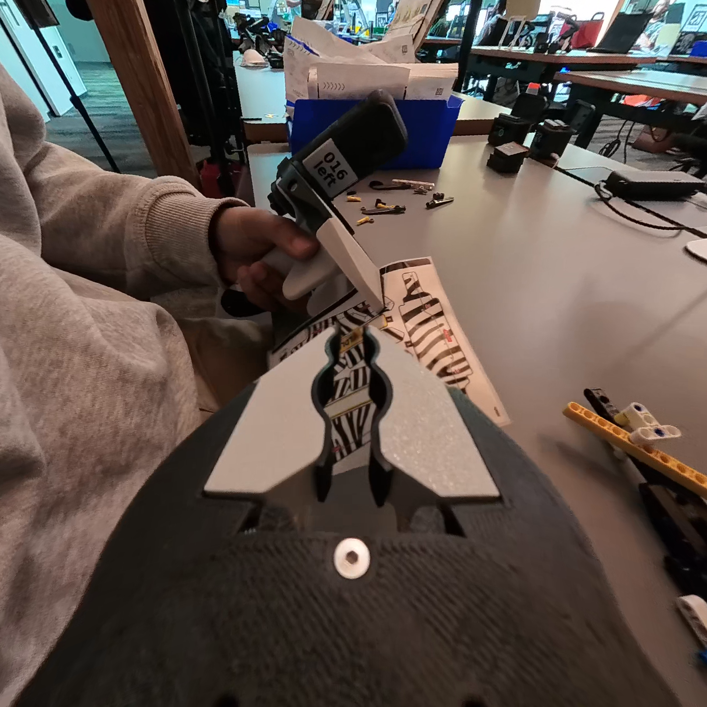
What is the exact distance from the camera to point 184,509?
0.06 metres

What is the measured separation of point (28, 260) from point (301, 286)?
0.14 m

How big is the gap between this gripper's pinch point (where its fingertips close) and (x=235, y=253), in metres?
0.15

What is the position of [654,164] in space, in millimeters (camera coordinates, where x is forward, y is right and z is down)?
(3015, 3060, -1918)

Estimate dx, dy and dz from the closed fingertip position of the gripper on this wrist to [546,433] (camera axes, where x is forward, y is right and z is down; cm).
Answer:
(5.1, 13.3, 6.9)

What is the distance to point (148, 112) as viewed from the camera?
1412 millimetres

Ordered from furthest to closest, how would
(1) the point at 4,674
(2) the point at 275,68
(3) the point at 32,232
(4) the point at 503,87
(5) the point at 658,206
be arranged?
(4) the point at 503,87
(2) the point at 275,68
(5) the point at 658,206
(3) the point at 32,232
(1) the point at 4,674

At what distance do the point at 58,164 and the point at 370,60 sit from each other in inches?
18.66

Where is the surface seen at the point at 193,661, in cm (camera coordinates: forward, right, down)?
(4.0, -2.1, 4.1)

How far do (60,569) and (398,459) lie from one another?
14.6 centimetres

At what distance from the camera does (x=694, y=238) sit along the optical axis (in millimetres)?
410

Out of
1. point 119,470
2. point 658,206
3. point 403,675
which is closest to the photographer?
point 403,675

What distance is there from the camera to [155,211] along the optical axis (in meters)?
0.25

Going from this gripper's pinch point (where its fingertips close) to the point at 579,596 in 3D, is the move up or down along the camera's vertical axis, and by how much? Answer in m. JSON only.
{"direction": "down", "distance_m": 0.054}

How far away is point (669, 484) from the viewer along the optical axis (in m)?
0.17

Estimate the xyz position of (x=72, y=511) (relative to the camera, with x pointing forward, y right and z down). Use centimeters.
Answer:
(12.4, -11.8, 6.6)

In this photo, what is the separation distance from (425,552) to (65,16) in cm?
740.4

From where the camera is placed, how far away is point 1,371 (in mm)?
104

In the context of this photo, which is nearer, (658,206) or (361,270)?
(361,270)

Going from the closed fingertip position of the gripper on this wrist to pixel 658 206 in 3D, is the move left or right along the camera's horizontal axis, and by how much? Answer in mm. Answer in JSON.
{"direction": "right", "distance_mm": 496}

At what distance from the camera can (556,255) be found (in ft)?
1.20

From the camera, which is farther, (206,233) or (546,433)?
(206,233)

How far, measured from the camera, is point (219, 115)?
70.03 inches

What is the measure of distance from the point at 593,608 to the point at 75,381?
184mm

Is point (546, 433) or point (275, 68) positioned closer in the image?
point (546, 433)

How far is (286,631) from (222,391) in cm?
22.9

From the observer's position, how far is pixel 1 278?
14.4 cm
